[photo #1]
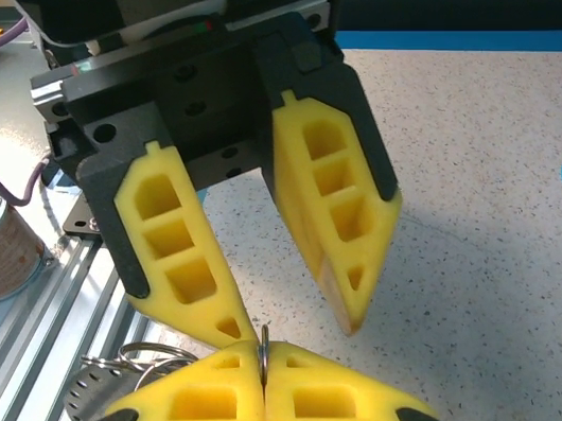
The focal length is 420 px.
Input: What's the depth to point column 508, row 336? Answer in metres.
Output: 0.292 meters
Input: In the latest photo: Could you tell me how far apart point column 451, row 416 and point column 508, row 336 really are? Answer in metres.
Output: 0.073 meters
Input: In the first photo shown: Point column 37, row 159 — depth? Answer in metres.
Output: 0.440 meters
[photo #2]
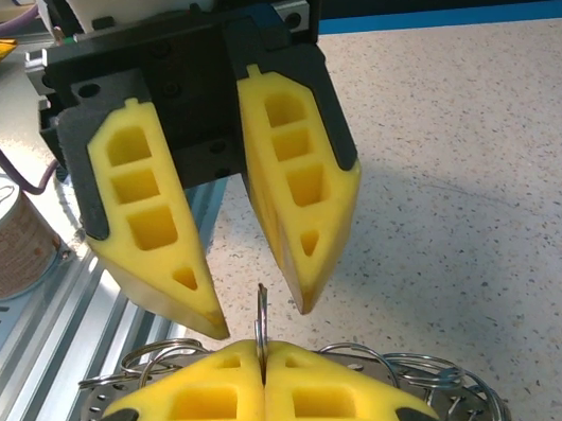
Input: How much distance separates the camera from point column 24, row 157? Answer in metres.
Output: 0.432 meters
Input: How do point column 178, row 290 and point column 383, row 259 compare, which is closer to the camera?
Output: point column 178, row 290
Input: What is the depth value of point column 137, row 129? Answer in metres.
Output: 0.111 meters
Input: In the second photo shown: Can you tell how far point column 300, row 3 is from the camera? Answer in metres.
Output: 0.142 meters
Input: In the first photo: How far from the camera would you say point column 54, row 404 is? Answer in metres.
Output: 0.270 meters
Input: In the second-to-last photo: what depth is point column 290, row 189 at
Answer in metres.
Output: 0.126 meters
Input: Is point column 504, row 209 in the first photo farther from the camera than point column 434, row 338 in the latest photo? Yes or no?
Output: yes
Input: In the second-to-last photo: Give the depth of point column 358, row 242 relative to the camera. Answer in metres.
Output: 0.111 meters
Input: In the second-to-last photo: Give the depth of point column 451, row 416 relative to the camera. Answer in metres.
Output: 0.260 meters
